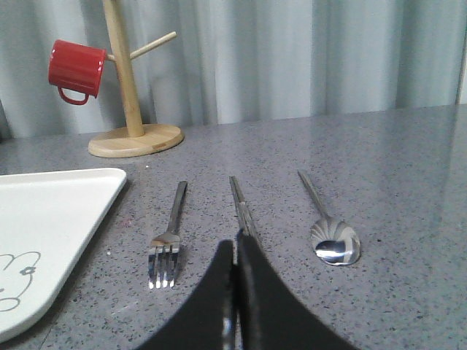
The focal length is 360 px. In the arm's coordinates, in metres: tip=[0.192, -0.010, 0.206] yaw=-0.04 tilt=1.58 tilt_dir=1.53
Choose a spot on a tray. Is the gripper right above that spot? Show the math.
Tray: at (52, 211)
Where the gripper would land: below the image
Offset right in the image ≈ -0.203 m
Offset up in the image ≈ 0.239 m
Image right, in the arm's axes = (cos(yaw), sin(yaw)) = (cos(-0.04), sin(-0.04)) = (0.999, -0.040)
Image up, in the arm's axes = (-sin(yaw), cos(yaw)) = (0.040, 0.999)
Move = offset right × image right + offset up × image up = -0.203 × (0.999, -0.040) + 0.239 × (0.040, 0.999) = (-0.193, 0.247) m
Goal = tip + move = (0.192, -0.010) + (-0.193, 0.247) = (-0.001, 0.237) m
Distance to move = √((-0.193)² + 0.247²) = 0.313 m
Lined up (within 0.02 m)? 0.313 ≥ 0.02, so no
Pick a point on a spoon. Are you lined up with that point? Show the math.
Spoon: at (334, 240)
Where the gripper would land: below the image
Offset right in the image ≈ 0.069 m
Offset up in the image ≈ 0.157 m
Image right, in the arm's axes = (cos(yaw), sin(yaw)) = (cos(-0.04), sin(-0.04)) = (0.999, -0.040)
Image up, in the arm's axes = (-sin(yaw), cos(yaw)) = (0.040, 0.999)
Move = offset right × image right + offset up × image up = 0.069 × (0.999, -0.040) + 0.157 × (0.040, 0.999) = (0.075, 0.154) m
Goal = tip + move = (0.192, -0.010) + (0.075, 0.154) = (0.267, 0.144) m
Distance to move = √(0.075² + 0.154²) = 0.171 m
Lined up (within 0.02 m)? 0.171 ≥ 0.02, so no
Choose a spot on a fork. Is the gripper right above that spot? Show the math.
Fork: at (164, 249)
Where the gripper would land: below the image
Offset right in the image ≈ -0.068 m
Offset up in the image ≈ 0.146 m
Image right, in the arm's axes = (cos(yaw), sin(yaw)) = (cos(-0.04), sin(-0.04)) = (0.999, -0.040)
Image up, in the arm's axes = (-sin(yaw), cos(yaw)) = (0.040, 0.999)
Move = offset right × image right + offset up × image up = -0.068 × (0.999, -0.040) + 0.146 × (0.040, 0.999) = (-0.062, 0.149) m
Goal = tip + move = (0.192, -0.010) + (-0.062, 0.149) = (0.130, 0.139) m
Distance to move = √((-0.062)² + 0.149²) = 0.161 m
Lined up (within 0.02 m)? 0.161 ≥ 0.02, so no
